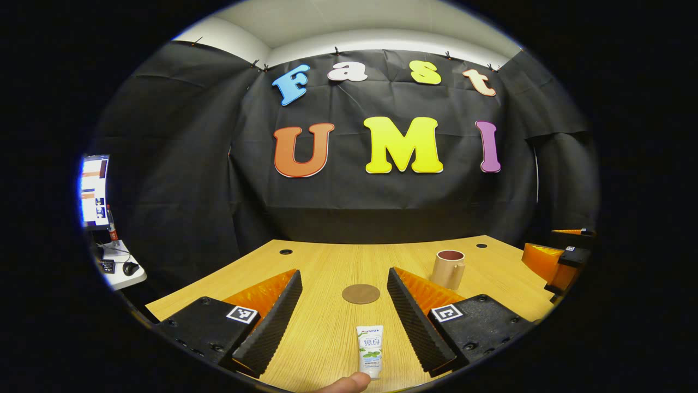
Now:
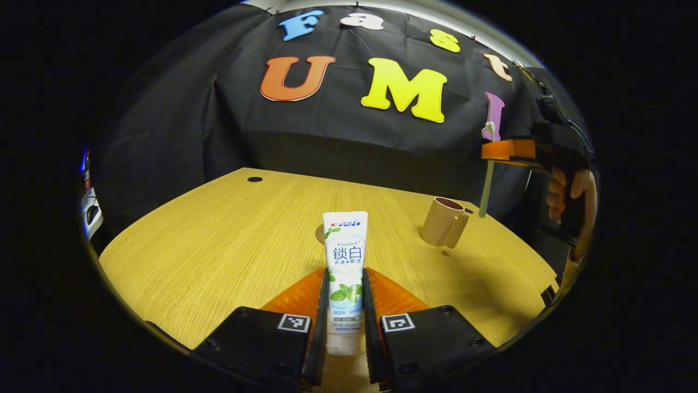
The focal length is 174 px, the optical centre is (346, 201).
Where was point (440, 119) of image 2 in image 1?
[440, 168]
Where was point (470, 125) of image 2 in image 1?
[468, 165]
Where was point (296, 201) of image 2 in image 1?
[325, 269]
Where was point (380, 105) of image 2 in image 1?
[383, 169]
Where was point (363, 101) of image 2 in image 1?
[367, 169]
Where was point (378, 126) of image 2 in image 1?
[385, 190]
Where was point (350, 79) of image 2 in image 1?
[352, 147]
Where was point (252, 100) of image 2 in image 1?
[270, 176]
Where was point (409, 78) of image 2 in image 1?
[403, 133]
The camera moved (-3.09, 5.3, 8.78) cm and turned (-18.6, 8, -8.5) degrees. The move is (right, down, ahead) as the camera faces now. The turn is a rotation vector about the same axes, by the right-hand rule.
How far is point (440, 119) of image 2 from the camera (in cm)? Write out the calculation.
Same point in image 1: (440, 168)
Lens distortion: too large to triangulate
Estimated depth ≈ 55.0 cm
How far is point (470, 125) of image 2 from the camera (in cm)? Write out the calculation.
Same point in image 1: (468, 165)
Lens distortion: too large to triangulate
Estimated depth ≈ 53.8 cm
